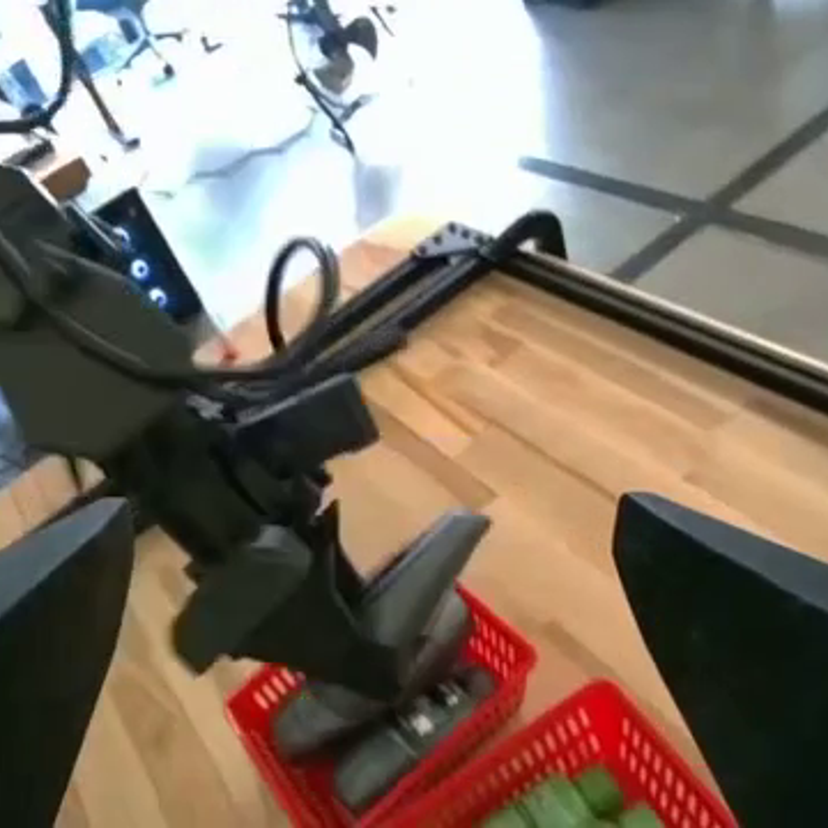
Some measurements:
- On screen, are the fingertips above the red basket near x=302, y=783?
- Yes.
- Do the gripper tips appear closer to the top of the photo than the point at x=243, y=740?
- Yes.
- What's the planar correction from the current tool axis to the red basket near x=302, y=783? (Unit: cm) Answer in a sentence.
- It's 2.0 cm to the left and 27.7 cm down in the gripper's frame.
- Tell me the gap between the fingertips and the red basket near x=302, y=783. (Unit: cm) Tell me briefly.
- 35.0 cm, roughly.
